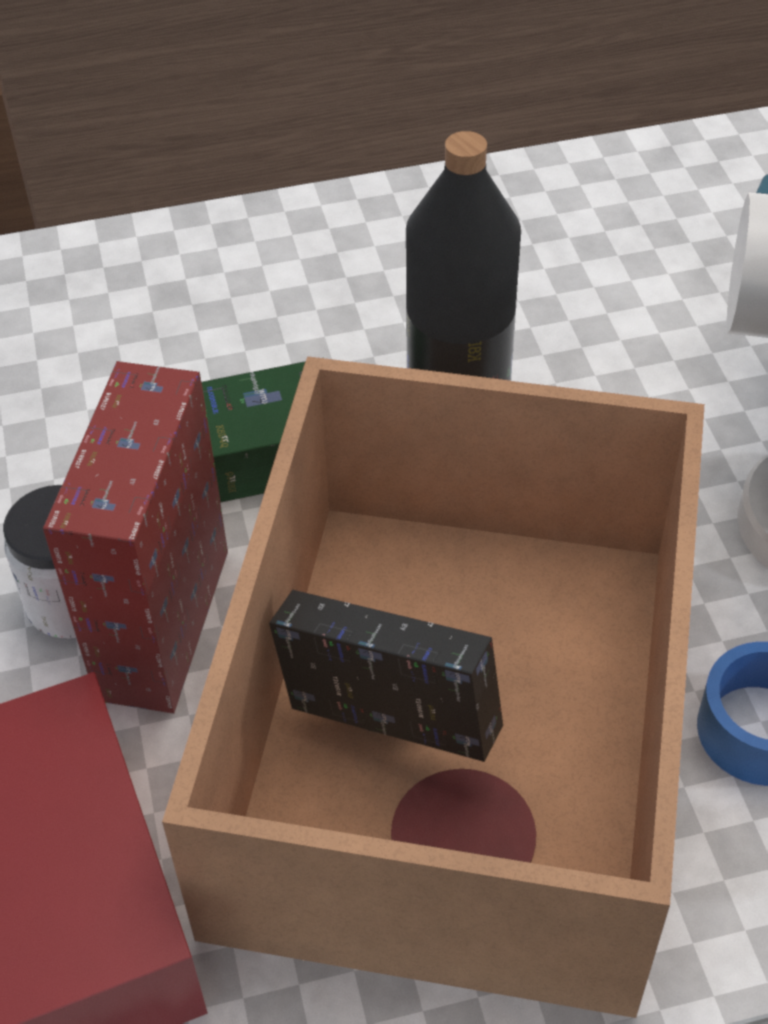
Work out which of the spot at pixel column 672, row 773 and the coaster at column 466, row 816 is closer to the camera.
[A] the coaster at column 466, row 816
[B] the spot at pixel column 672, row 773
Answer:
[B]
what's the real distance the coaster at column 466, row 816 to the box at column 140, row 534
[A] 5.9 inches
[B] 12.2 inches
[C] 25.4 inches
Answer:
[B]
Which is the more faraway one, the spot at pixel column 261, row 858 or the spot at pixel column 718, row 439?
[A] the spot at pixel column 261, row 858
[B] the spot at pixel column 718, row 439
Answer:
[B]
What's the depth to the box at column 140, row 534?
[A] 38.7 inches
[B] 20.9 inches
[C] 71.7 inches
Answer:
[A]
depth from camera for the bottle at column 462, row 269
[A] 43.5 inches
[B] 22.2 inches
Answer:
[A]
